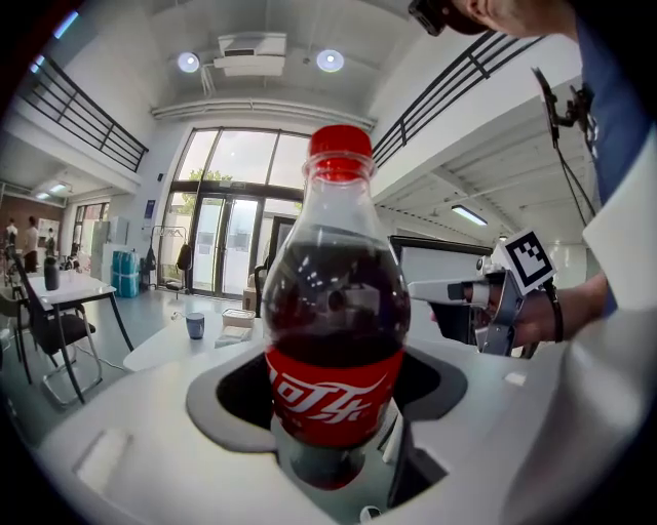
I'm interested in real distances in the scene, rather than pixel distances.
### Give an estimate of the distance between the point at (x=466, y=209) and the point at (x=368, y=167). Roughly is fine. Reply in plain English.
About 11 feet, straight-line.

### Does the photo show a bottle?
yes

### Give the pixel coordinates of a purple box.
I don't see the purple box anywhere in the frame.

